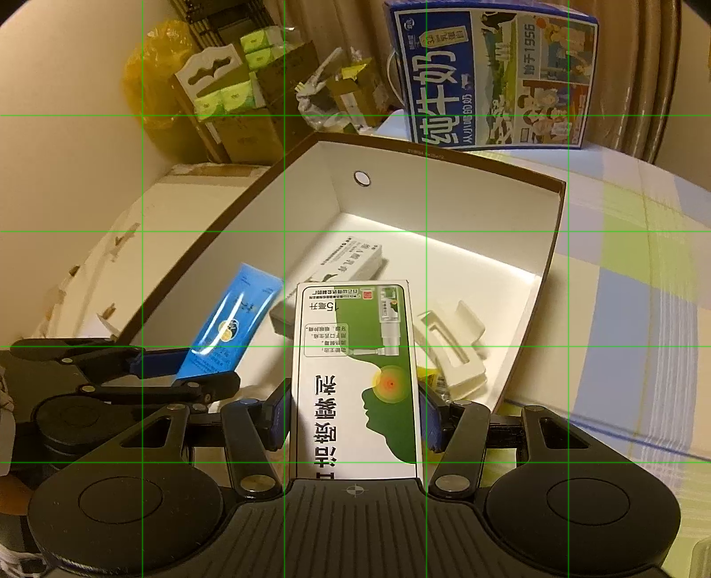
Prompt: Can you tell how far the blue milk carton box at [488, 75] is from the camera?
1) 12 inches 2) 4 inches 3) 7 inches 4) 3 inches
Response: 1

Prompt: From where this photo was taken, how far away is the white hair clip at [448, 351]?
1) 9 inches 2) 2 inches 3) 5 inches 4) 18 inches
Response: 1

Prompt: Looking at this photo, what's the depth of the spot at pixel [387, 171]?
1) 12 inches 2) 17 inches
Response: 1

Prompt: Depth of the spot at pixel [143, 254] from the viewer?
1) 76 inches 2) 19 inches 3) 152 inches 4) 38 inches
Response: 4

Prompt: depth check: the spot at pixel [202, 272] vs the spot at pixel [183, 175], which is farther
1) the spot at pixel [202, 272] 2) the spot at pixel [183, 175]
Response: 2

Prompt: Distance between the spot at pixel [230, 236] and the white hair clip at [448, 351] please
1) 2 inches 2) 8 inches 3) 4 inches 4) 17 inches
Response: 2

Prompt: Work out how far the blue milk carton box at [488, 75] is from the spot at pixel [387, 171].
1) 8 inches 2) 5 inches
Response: 1

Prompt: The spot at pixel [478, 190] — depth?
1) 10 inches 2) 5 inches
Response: 1

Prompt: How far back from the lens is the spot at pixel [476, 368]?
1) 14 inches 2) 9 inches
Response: 2

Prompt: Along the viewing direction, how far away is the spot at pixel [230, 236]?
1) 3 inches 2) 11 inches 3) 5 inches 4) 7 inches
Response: 2

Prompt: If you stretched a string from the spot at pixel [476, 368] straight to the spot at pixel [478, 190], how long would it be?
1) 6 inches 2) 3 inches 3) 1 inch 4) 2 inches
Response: 1

